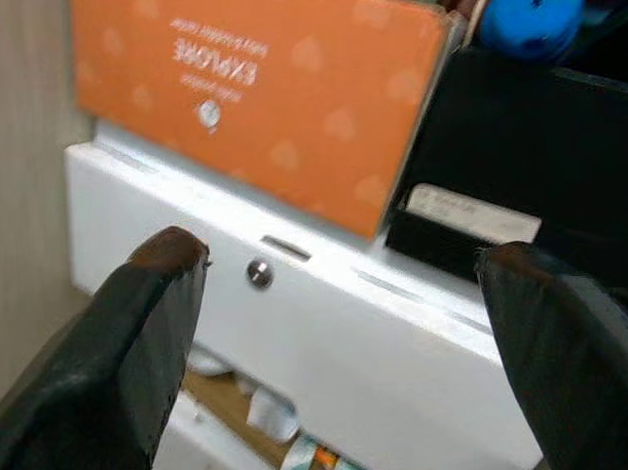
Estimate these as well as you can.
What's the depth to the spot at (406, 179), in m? 0.245m
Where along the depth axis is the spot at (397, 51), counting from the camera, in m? 0.215m
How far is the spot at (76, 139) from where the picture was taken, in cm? 36.2cm
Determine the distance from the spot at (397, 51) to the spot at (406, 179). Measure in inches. 2.7in
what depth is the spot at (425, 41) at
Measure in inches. 8.2in
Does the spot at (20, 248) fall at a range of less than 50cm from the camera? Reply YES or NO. YES
